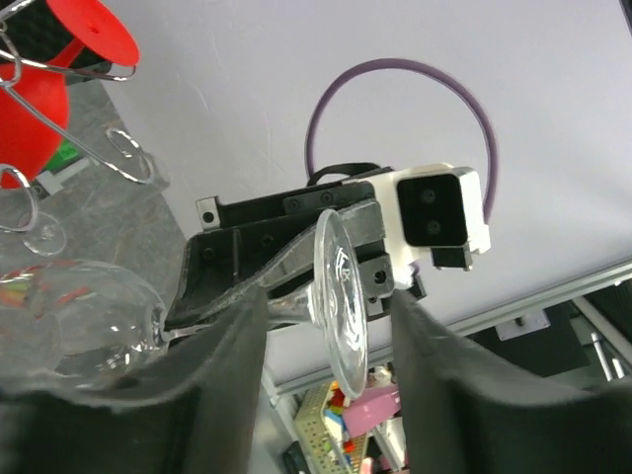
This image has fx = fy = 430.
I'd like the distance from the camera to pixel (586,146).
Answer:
Looks like 76.0 centimetres.
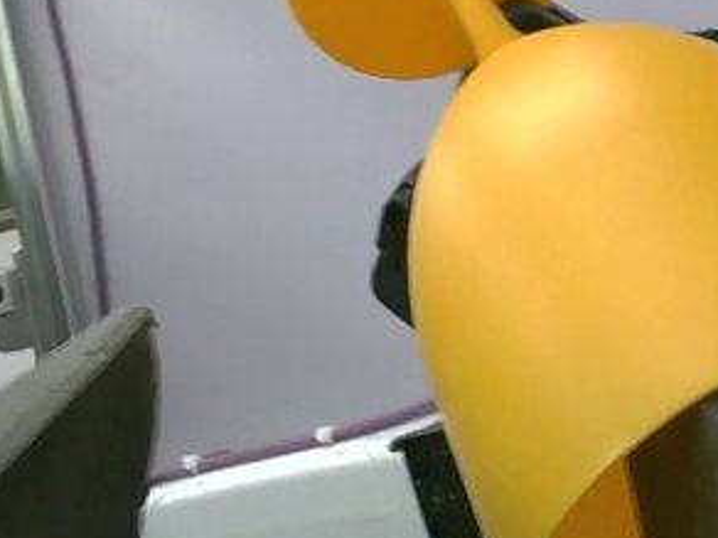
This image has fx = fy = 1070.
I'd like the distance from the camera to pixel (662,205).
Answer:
Looks like 13.2 centimetres.
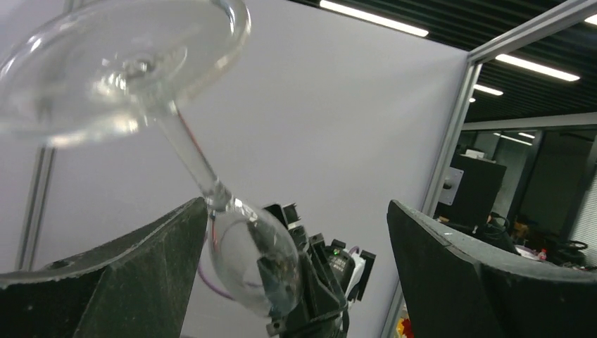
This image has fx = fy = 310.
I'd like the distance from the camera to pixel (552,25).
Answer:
Looks like 53.5 centimetres.
